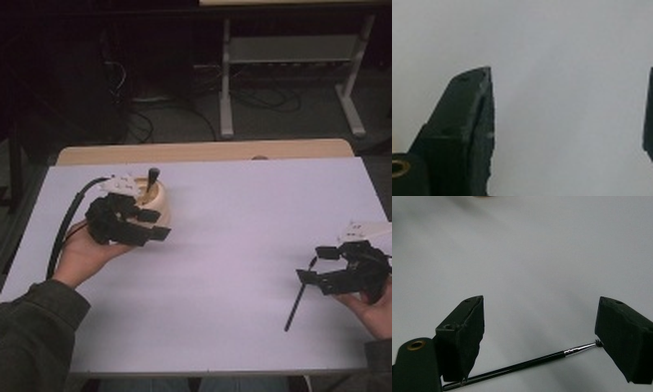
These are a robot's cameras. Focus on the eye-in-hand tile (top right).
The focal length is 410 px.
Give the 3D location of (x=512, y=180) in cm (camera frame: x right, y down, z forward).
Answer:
(-0.5, 4.5, 22.7)

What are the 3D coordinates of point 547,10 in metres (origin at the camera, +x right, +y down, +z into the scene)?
(0.018, -0.062, 0.281)

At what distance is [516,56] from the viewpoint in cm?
26.2

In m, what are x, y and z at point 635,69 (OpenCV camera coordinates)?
(0.074, -0.018, 0.262)

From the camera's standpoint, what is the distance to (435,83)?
0.251 m

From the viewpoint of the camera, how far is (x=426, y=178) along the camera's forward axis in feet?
0.226

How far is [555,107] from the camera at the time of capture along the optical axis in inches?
9.74

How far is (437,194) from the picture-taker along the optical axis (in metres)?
0.077

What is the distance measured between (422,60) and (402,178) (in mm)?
198

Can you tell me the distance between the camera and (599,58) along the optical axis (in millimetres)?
265

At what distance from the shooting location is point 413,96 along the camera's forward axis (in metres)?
0.246

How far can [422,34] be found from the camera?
26.6 centimetres

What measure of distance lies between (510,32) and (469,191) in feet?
0.666

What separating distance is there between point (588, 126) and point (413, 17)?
13.6 centimetres

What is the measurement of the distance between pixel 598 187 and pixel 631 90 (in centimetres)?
6.7

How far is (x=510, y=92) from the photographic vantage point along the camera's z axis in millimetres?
250
